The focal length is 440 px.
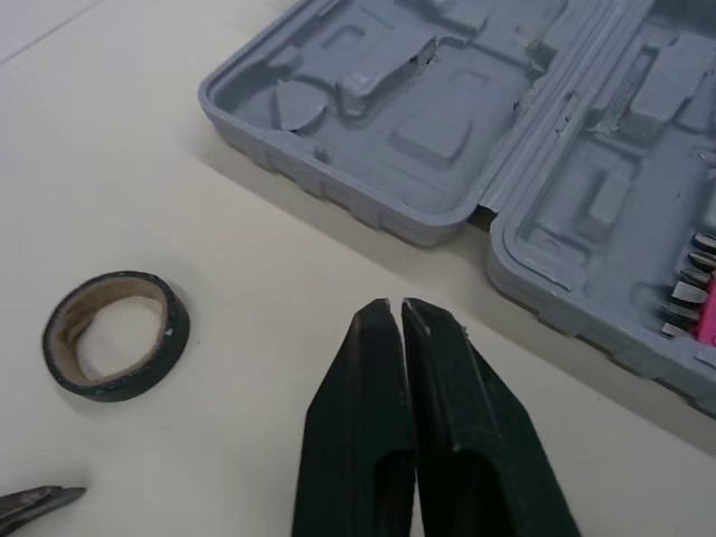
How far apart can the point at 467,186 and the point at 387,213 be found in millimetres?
38

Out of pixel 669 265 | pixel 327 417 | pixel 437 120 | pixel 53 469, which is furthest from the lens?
pixel 437 120

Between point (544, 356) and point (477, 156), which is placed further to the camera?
point (477, 156)

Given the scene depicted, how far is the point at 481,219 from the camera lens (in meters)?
0.159

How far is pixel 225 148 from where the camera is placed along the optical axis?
0.598ft

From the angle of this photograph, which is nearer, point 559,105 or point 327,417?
point 327,417

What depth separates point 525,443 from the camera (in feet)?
0.200

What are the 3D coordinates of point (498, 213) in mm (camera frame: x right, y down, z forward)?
(45, -19, 147)

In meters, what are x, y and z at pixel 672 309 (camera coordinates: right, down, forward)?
(0.102, 0.013, 0.144)

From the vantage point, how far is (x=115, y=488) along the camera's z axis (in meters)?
0.127

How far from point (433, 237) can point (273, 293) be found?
59mm

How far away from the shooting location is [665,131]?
0.580ft

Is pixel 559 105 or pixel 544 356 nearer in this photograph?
pixel 544 356

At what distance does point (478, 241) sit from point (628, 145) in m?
0.076

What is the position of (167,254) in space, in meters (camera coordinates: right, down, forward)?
(-0.072, -0.006, 0.161)

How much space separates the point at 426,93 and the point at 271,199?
0.082 m

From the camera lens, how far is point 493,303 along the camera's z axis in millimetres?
151

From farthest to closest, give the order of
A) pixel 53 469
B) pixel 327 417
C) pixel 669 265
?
pixel 669 265 > pixel 53 469 > pixel 327 417

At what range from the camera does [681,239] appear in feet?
0.516

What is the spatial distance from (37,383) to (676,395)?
0.665 feet

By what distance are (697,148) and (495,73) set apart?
8.7 centimetres

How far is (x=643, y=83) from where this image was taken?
178 millimetres

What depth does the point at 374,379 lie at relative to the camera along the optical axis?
6.7 cm
